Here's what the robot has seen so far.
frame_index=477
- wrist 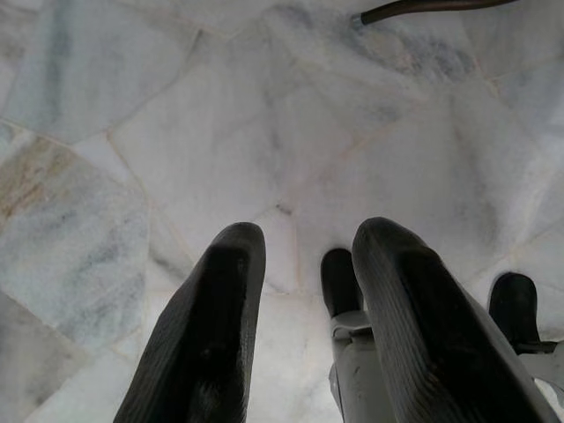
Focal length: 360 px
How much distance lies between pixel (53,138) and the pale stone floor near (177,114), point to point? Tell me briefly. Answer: It's about 0.265 metres.
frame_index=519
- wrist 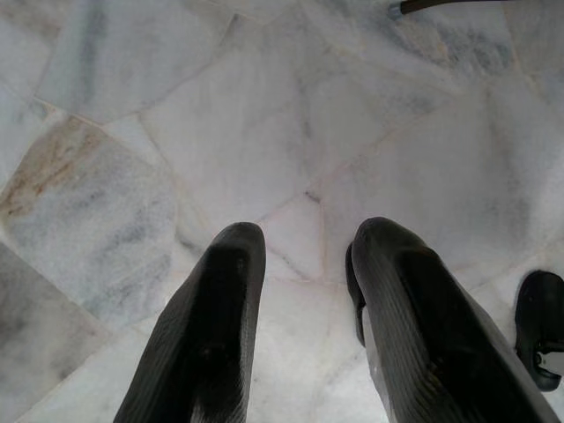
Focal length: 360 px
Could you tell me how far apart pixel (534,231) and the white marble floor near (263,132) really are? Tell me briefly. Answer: ~0.518 metres
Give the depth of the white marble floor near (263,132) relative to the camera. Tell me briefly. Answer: It's roughly 0.691 metres from the lens.
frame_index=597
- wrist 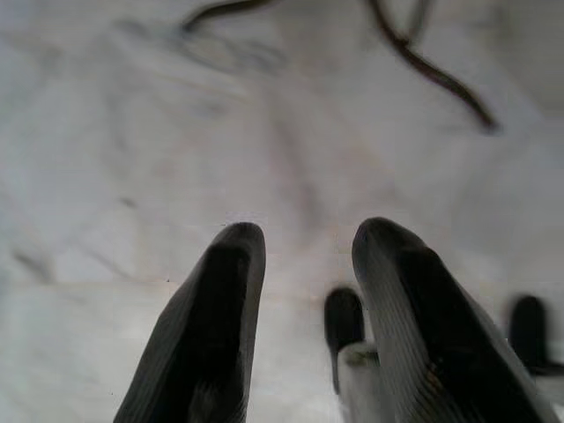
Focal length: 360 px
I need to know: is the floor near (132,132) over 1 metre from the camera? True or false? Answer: false
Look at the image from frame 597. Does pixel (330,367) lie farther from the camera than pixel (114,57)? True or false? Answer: false
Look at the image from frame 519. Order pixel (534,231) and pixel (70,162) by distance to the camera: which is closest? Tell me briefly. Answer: Pixel (534,231) is closest.
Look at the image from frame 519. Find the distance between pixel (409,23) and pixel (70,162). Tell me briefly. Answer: Approximately 0.725 metres.
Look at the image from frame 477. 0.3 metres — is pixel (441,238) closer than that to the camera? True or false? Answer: false
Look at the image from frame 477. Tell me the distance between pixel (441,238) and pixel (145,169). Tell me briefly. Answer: That's roughly 0.578 metres.
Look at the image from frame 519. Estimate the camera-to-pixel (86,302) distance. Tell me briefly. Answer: 0.723 metres, roughly.
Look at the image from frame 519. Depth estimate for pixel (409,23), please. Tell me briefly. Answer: Maybe 0.670 metres.
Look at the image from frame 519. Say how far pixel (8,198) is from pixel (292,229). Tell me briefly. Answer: That's roughly 0.606 metres.
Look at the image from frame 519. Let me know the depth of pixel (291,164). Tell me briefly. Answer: Looks like 0.682 metres.
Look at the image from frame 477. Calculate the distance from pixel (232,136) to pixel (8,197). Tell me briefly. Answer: I'd say 0.484 metres.
